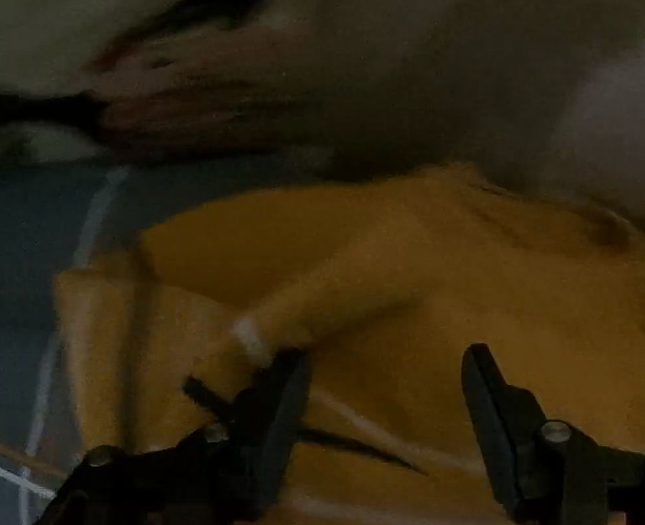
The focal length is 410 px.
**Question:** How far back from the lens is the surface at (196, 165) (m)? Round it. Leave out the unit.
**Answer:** 0.19

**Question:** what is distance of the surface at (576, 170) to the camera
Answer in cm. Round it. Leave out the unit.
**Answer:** 20

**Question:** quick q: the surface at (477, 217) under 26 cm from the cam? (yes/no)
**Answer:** yes

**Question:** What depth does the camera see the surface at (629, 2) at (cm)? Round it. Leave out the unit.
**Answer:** 10

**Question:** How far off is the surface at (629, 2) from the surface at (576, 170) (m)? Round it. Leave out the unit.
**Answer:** 0.11

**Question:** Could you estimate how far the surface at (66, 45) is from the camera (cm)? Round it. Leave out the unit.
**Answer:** 9

